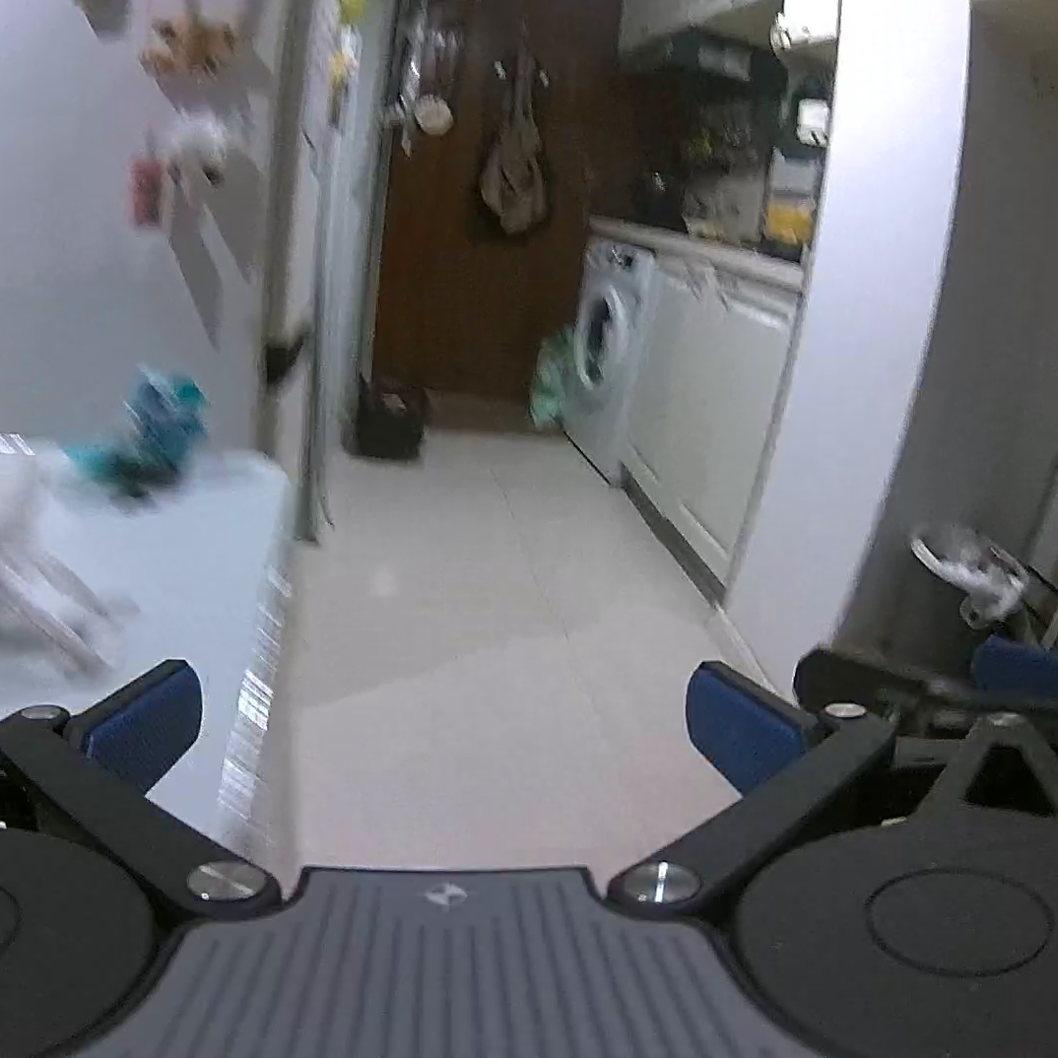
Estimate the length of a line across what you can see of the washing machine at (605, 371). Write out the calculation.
Real size: about 83.7 cm
Endpoints: (592, 462), (624, 245)
Size in pixels = sqrt((624 - 592)^2 + (462 - 245)^2) = 219 px
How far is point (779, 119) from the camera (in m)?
2.202
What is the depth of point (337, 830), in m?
1.124
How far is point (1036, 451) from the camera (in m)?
1.063
